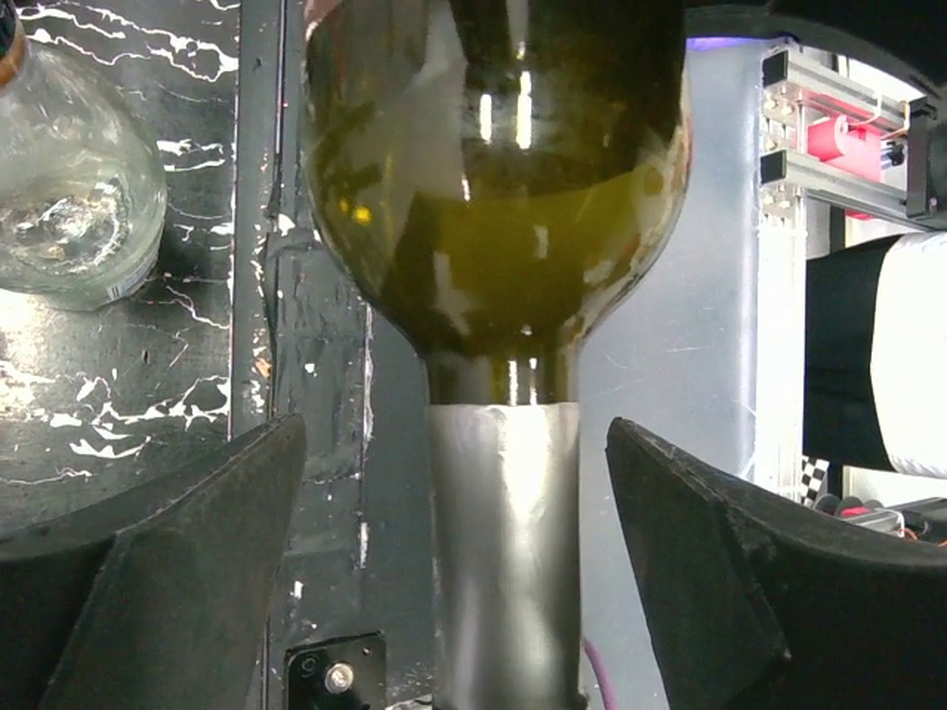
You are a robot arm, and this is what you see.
1. The gripper tips — how far from the dark bottle @ x=497, y=151? Round it.
Approx. 8 centimeters.
